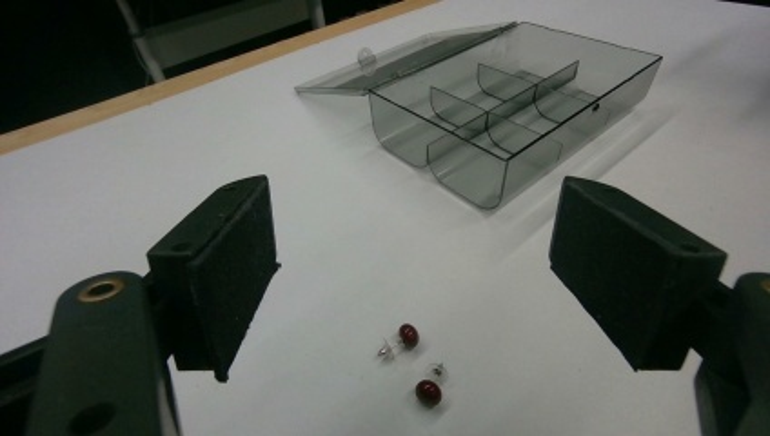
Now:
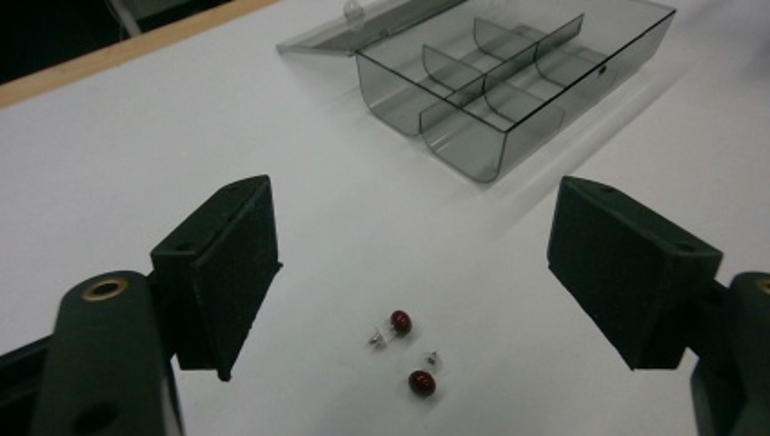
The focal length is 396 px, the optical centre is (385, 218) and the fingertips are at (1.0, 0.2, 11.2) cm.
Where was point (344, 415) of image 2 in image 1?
[351, 422]
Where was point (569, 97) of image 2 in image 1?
[565, 131]
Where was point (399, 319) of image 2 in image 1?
[407, 332]
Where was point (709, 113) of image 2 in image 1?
[700, 149]
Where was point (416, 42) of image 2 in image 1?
[425, 84]
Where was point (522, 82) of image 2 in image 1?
[523, 120]
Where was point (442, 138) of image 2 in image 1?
[448, 169]
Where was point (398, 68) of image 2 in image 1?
[408, 105]
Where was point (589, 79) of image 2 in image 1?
[583, 115]
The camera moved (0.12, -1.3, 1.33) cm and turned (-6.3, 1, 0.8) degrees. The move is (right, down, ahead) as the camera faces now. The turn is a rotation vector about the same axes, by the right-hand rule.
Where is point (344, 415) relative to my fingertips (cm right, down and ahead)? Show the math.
Match in image 1: (351, 422)
Lens distortion: small
Without the rotation = (351, 422) rotated by (6.3, -1, -0.8) degrees = (348, 370)
Disparity in y = 370 - 415 = -45 px
Pixels from centre = 370 - 218 = 152 px
Depth = (focal length * move down - pixels from centre * move ahead) / disparity = (396 * (-1.3) - 152 * 1.33) / (-45) = (-514.8 - 202.16) / (-45) = -716.96 / (-45) = 15.9 cm
Right of the camera = (x - centre x) * depth / focal length = (344 - 385) * 15.9 / 396 = -1.6 cm
Down from the camera = (y - centre y) * depth / focal length = (415 - 218) * 15.9 / 396 = 7.9 cm
From the fingertips = (right, down, depth) - fingertips = (-1.6, 7.9, 15.9) - (1.0, 0.2, 11.2) = (-2.6, 7.7, 4.7) cm
Between the fingers? no
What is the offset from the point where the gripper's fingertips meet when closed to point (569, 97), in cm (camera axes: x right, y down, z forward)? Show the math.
Match in image 1: (565, 131)
Lens distortion: small
Without the rotation = (565, 131) rotated by (6.3, -1, -0.8) degrees = (561, 82)
Disparity in y = 82 - 97 = -15 px
Pixels from centre = 82 - 218 = -136 px
Depth = (focal length * move down - pixels from centre * move ahead) / disparity = (396 * (-1.3) - (-136) * 1.33) / (-15) = (-514.8 - (-180.88)) / (-15) = -333.92 / (-15) = 22.3 cm
Right of the camera ~ 10.5 cm
Down from the camera ~ -6.9 cm
From the fingertips = (right, down, depth) - fingertips = (10.5, -6.9, 22.3) - (1.0, 0.2, 11.2) = (9.5, -7.1, 11.1) cm
Between the fingers? no
